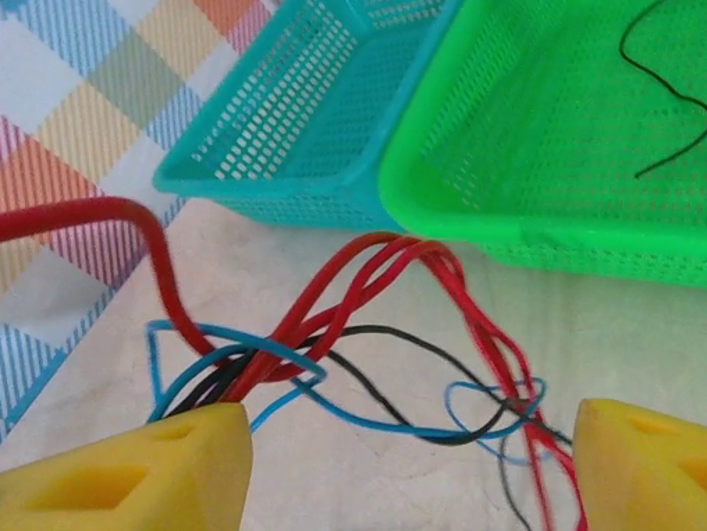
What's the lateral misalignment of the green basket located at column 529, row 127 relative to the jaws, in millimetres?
Approximately 98 millimetres to the right.

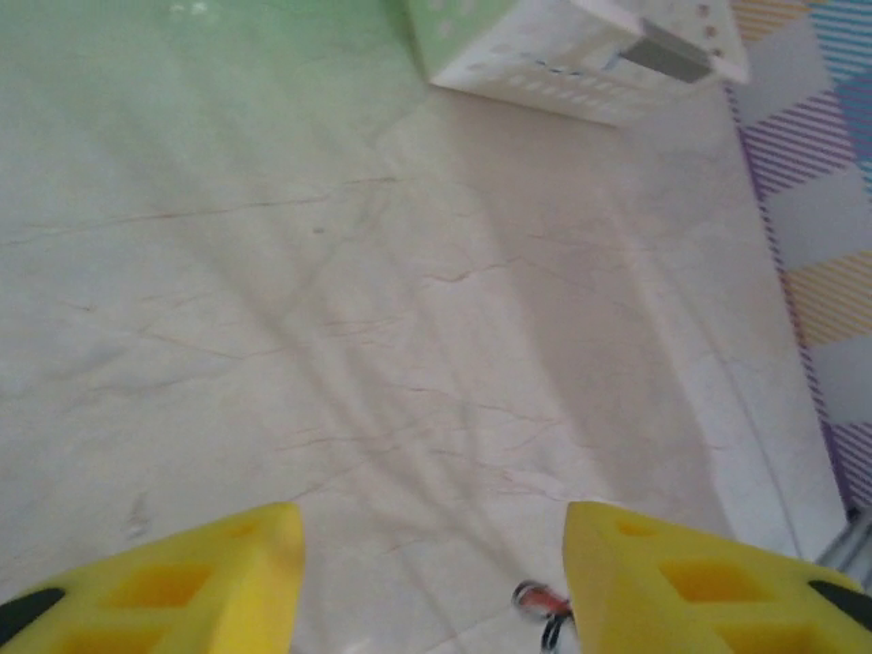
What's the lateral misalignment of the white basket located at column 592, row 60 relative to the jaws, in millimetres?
Approximately 79 millimetres to the right.

